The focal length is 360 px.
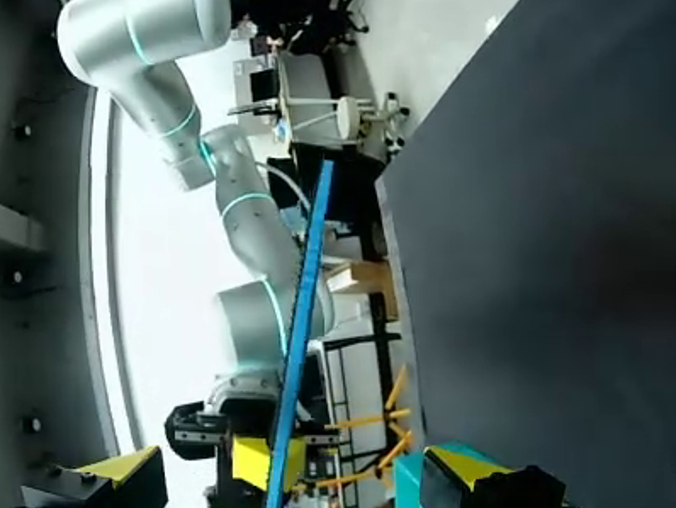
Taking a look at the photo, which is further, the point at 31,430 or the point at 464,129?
the point at 31,430

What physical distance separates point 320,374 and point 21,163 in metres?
3.426

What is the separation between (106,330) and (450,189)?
2928 mm

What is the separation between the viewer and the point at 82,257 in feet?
8.280

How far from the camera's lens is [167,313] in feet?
9.549

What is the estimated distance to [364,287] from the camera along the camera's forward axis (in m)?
2.793

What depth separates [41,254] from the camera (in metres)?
2.363

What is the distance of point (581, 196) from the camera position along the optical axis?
354mm

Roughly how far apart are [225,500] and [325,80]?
147.76 inches

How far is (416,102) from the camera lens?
221.4 cm

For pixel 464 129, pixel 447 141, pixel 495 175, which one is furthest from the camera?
pixel 447 141

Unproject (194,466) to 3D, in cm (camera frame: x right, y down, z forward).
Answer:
(-131.8, 195.2, 271.5)

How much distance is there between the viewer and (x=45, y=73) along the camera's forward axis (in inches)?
102.87

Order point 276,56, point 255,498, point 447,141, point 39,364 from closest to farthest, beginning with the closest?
point 255,498 < point 447,141 < point 39,364 < point 276,56

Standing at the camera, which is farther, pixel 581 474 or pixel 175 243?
pixel 175 243

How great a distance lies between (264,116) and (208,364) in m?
2.410

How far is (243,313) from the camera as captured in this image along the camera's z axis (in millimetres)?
411

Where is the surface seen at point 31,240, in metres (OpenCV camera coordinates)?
(-2.493, -0.247, 2.175)

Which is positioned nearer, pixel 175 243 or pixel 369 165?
pixel 369 165

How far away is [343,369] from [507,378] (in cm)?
281.2

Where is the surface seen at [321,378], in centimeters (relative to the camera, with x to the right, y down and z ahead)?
(-11.3, 93.3, 259.5)

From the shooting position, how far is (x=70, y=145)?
8.657 feet

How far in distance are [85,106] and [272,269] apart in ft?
11.906
